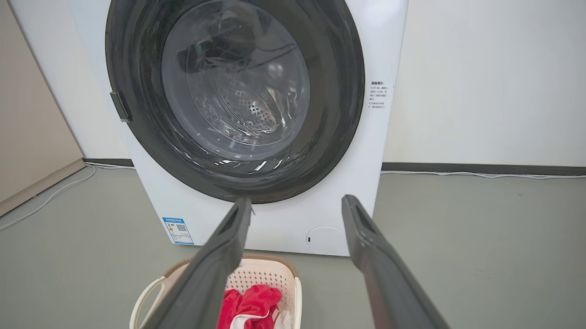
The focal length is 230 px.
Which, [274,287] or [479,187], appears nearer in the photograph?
[274,287]

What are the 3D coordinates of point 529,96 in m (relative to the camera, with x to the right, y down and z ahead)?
(0.945, -0.345, 0.861)

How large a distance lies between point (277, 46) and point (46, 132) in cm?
143.8

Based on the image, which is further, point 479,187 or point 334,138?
point 479,187

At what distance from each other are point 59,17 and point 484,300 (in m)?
1.864

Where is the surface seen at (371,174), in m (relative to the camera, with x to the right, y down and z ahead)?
(0.174, -0.017, 0.509)

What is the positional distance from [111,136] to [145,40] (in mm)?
1116

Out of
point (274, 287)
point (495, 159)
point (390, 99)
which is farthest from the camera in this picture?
point (495, 159)

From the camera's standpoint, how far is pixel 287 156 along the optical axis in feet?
1.638

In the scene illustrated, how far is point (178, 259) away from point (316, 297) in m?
0.455

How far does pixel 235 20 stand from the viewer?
1.356 ft

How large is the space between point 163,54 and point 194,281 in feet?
1.757

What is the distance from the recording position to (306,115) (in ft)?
1.487

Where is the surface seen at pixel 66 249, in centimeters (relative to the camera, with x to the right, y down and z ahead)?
(-83.5, 25.0, 79.4)

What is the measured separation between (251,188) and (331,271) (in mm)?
338

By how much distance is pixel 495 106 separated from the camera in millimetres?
905

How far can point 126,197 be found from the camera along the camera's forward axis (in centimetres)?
107.3

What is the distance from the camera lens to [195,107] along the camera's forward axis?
52.4 centimetres

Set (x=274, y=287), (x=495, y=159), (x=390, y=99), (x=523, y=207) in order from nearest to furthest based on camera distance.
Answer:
(x=390, y=99) → (x=274, y=287) → (x=523, y=207) → (x=495, y=159)

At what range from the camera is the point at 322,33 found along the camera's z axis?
1.212 feet

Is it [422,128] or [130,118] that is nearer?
[130,118]

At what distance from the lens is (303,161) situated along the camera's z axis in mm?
494

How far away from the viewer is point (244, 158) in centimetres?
52.8
